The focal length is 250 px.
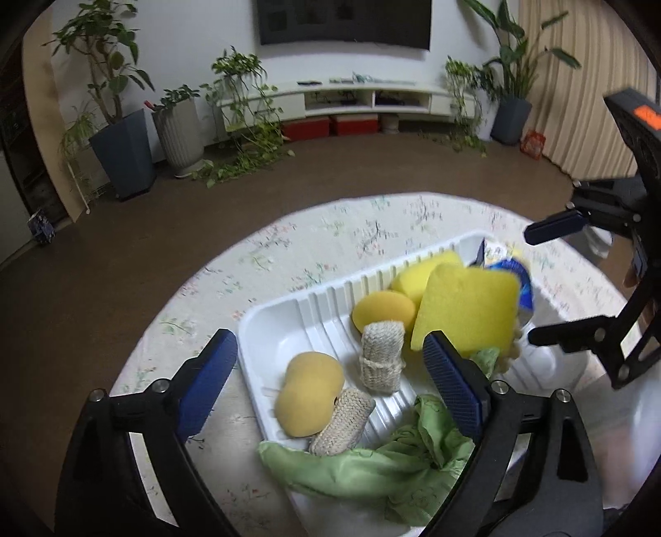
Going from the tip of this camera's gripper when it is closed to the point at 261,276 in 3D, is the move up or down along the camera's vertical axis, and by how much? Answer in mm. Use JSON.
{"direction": "up", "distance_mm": 22}

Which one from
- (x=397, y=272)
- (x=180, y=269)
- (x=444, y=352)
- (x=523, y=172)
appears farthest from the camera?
(x=523, y=172)

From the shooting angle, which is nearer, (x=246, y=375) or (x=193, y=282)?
(x=246, y=375)

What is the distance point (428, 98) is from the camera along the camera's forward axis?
151.6 cm

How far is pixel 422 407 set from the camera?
0.381 feet

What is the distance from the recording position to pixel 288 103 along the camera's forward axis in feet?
4.224

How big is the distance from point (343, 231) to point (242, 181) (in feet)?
3.843

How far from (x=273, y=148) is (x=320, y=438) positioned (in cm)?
155.1

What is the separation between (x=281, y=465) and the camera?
96mm

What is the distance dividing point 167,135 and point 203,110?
0.313m

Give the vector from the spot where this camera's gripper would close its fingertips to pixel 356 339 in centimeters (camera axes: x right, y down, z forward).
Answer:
(2.3, 2.6, 6.7)

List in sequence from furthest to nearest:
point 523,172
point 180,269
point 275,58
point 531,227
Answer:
1. point 523,172
2. point 275,58
3. point 180,269
4. point 531,227

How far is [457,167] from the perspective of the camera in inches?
55.60

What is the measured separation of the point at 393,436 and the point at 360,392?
38mm

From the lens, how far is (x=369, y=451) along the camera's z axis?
0.096 m

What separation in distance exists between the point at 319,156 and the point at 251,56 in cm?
79.0

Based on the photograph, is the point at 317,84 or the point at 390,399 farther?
the point at 317,84

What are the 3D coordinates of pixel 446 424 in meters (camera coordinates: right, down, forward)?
(0.062, 0.084, 0.104)

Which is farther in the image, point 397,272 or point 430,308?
point 397,272

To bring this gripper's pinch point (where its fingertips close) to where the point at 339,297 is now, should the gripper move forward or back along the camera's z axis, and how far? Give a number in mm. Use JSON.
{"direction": "forward", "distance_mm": 74}

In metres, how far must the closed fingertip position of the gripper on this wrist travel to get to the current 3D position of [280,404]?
0.056

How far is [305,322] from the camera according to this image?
20.3cm

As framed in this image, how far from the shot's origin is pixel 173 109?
3.346 feet

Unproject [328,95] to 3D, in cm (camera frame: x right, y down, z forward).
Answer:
(0.3, -120.5, 154.6)

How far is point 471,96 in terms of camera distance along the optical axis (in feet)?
4.989

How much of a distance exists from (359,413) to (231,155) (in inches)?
64.74

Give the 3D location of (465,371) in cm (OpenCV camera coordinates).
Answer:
(5.6, 4.4, 8.6)
